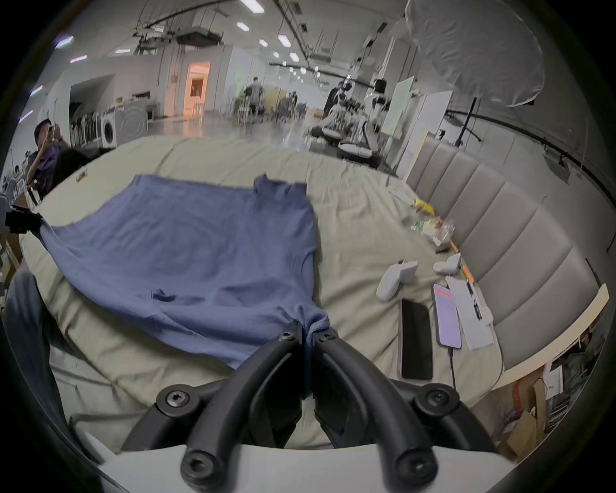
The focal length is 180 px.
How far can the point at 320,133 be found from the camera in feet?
11.099

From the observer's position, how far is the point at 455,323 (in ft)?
0.989

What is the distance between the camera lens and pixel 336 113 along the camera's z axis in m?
3.171

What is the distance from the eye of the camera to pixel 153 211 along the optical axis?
0.331 meters

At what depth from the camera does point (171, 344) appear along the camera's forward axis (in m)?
0.152

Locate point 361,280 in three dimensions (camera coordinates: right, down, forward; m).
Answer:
(0.103, 0.066, 0.343)

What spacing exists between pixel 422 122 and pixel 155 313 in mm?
3628

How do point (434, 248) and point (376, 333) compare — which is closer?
point (376, 333)

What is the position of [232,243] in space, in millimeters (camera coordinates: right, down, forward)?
(-147, -7, 333)

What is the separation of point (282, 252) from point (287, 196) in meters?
0.195

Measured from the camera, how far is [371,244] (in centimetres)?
43.8

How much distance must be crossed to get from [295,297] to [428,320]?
10.70 inches

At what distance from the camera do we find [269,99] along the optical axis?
500.1cm

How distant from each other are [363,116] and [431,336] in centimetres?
289.6

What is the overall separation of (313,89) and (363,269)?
7148 mm

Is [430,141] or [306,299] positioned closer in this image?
[306,299]

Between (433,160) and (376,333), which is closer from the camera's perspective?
(376,333)

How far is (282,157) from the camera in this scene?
790mm

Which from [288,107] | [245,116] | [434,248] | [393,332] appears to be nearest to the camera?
[393,332]

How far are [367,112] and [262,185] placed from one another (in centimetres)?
264.3

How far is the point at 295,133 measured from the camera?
4182mm

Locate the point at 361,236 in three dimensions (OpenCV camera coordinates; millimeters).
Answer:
(135, -27, 451)

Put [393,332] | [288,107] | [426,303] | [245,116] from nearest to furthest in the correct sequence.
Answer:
[393,332] → [426,303] → [245,116] → [288,107]
